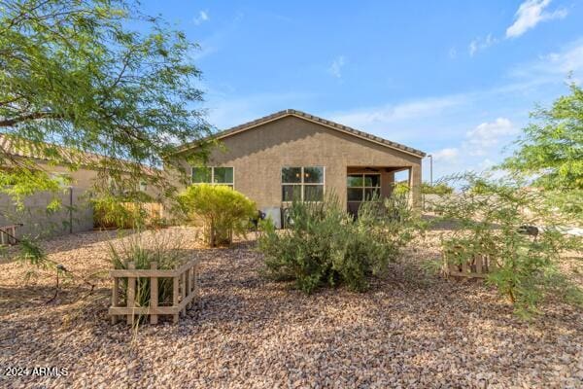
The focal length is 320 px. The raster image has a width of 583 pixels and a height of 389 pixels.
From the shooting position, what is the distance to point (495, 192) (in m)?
3.96

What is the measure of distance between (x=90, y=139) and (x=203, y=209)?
4.35 metres

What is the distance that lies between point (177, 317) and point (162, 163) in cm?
272

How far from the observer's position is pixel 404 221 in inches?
183

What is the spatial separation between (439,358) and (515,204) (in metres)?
2.22

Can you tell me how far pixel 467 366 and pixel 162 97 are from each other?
505 centimetres

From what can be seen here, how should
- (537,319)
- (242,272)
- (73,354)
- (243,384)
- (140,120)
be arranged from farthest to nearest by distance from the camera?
(242,272), (140,120), (537,319), (73,354), (243,384)

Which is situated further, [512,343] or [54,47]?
[54,47]

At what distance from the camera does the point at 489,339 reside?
10.1 feet

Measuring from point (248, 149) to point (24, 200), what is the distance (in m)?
7.63

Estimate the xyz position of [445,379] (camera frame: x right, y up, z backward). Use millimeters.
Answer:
(1176, -1413, -2424)

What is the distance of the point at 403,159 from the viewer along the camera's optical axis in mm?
13492

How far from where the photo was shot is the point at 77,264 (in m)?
6.54

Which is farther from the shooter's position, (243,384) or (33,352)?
(33,352)

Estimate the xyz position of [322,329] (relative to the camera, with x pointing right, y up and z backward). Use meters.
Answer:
(0.32, -1.40, -3.31)

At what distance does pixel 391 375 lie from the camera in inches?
97.3

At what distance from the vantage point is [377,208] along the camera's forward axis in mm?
5137

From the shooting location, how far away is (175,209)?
224 inches

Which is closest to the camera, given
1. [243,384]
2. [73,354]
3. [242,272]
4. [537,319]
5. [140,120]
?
[243,384]

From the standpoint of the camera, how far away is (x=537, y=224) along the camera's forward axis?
13.2 feet

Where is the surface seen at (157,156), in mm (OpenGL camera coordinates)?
(-2127, 611, -5055)

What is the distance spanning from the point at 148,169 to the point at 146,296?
2434 mm

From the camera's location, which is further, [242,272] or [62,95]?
[242,272]
